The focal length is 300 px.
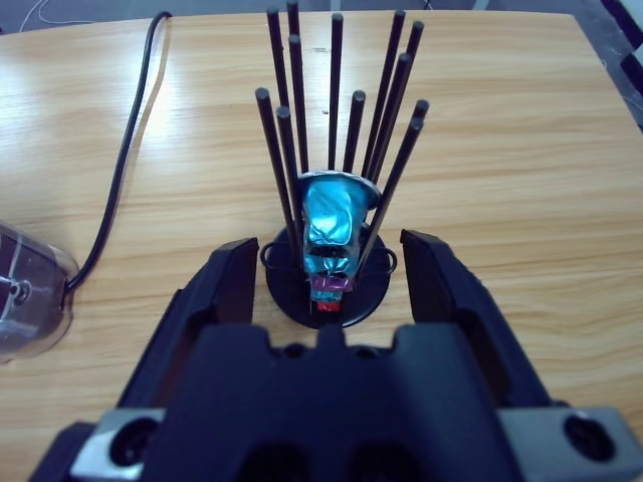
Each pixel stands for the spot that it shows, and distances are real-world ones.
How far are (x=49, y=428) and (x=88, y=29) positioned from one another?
1.484 feet

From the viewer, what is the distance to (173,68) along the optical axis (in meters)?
0.344

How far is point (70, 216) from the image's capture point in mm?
276

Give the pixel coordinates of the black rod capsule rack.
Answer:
[332,291]

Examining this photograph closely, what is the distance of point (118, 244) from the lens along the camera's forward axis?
26.9 centimetres

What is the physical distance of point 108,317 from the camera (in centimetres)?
24.7

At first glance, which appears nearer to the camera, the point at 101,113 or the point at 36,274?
the point at 36,274

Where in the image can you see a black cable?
(128, 141)

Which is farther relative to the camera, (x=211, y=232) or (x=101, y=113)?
(x=101, y=113)

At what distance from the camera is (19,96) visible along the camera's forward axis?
323mm

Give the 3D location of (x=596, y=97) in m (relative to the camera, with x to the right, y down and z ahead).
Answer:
(0.327, -0.193, 0.355)

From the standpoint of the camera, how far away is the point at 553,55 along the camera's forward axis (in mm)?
376

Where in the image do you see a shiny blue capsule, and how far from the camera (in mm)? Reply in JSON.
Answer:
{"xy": [334, 215], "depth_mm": 103}

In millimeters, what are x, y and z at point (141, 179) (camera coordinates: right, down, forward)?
(-186, -75, 293)

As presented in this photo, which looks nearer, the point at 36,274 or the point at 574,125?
the point at 36,274

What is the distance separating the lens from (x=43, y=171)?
11.45 inches

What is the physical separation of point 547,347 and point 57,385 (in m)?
0.400

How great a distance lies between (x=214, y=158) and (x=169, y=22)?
0.734ft

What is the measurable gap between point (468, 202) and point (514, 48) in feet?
0.806

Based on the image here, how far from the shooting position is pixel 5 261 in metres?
0.189
